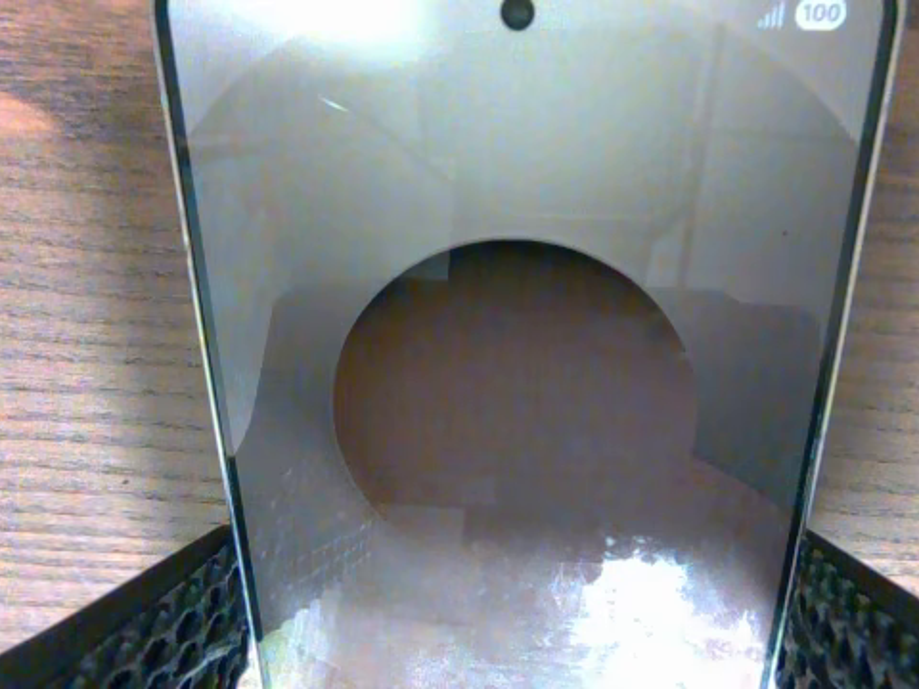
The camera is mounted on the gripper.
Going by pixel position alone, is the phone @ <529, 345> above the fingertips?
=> yes
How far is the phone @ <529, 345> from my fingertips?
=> 36 mm
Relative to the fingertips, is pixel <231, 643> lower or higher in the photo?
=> lower
